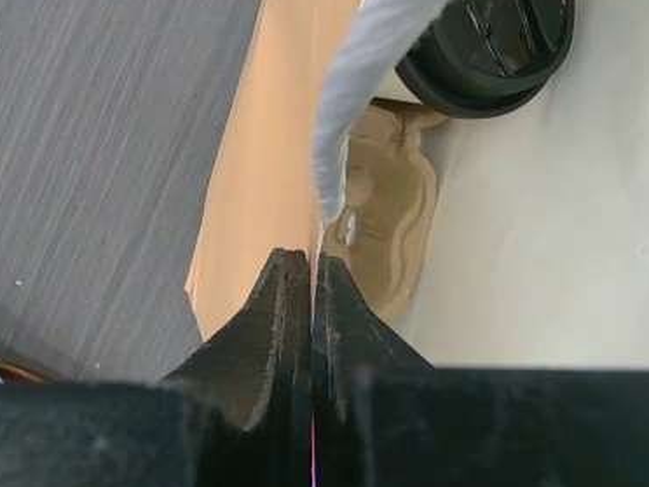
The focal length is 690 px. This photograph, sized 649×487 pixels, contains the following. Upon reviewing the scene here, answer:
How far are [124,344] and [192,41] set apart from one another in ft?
0.629

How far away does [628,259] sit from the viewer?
0.240 metres

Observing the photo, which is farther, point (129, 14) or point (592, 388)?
point (129, 14)

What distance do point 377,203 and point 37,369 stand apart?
249mm

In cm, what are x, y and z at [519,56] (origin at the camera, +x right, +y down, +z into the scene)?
(7.5, -7.2, 25.7)

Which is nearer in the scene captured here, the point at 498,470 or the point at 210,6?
the point at 498,470

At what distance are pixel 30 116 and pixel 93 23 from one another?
0.071 meters

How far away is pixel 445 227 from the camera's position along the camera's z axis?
330mm

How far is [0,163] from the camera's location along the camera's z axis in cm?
43.0

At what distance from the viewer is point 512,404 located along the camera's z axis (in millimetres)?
35

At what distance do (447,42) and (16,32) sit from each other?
30.6 cm

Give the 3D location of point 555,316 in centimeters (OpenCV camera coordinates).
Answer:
(8.8, 2.7, 26.3)

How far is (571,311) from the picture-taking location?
0.257 m

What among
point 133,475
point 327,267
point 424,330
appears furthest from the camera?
point 424,330

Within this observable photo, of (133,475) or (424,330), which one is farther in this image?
(424,330)

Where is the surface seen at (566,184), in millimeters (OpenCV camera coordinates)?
(96, -24, 272)

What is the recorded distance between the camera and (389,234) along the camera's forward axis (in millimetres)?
341

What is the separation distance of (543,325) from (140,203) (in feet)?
0.842

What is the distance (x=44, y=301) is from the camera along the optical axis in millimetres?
435

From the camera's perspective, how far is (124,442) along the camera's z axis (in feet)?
0.110

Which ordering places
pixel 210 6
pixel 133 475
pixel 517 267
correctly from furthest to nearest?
pixel 210 6
pixel 517 267
pixel 133 475

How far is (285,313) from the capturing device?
10.5 centimetres

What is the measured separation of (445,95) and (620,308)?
0.324 ft
